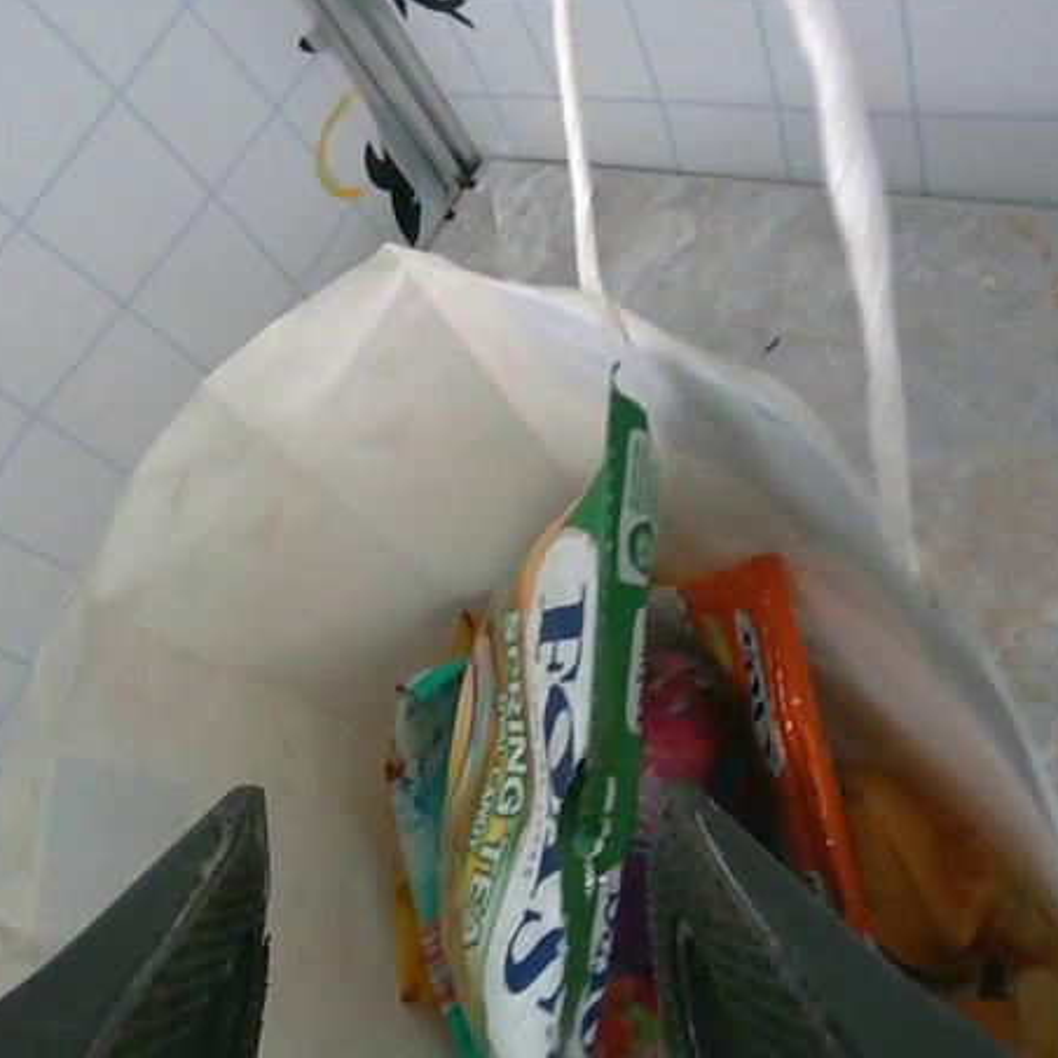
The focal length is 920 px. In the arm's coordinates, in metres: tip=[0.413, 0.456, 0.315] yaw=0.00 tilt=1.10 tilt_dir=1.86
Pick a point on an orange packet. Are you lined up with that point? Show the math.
Orange packet: pixel (773, 684)
Spot straight below the gripper: (877, 1008)
Error right in the picture ≈ 0.012 m (measured parallel to the ground, though from here the point appears left of the landing spot)
Error up in the picture ≈ 0.061 m
Picture right, in the arm's axes = (cos(yaw), sin(yaw)) = (cos(0.00), sin(0.00)) = (1.000, 0.000)
Picture up, in the arm's axes = (-sin(yaw), cos(yaw)) = (0.000, 1.000)
Move = error right × picture right + error up × picture up = 0.012 × (1.000, 0.000) + 0.061 × (0.000, 1.000) = (0.012, 0.061) m
Target = tip + move = (0.413, 0.456) + (0.012, 0.061) = (0.425, 0.517) m
Distance to move = √(0.012² + 0.061²) = 0.062 m
Lined up (within 0.02 m)? 0.062 ≥ 0.02, so no
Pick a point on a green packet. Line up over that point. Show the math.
Green packet: pixel (562, 708)
Spot straight below the gripper: (877, 1008)
Error right in the picture ≈ -0.016 m
Error up in the picture ≈ 0.039 m
Picture right, in the arm's axes = (cos(yaw), sin(yaw)) = (cos(0.00), sin(0.00)) = (1.000, 0.000)
Picture up, in the arm's axes = (-sin(yaw), cos(yaw)) = (0.000, 1.000)
Move = error right × picture right + error up × picture up = -0.016 × (1.000, 0.000) + 0.039 × (0.000, 1.000) = (-0.016, 0.039) m
Target = tip + move = (0.413, 0.456) + (-0.016, 0.039) = (0.397, 0.495) m
Distance to move = √((-0.016)² + 0.039²) = 0.042 m
Lined up before the move (within 0.02 m)? 0.042 ≥ 0.02, so no
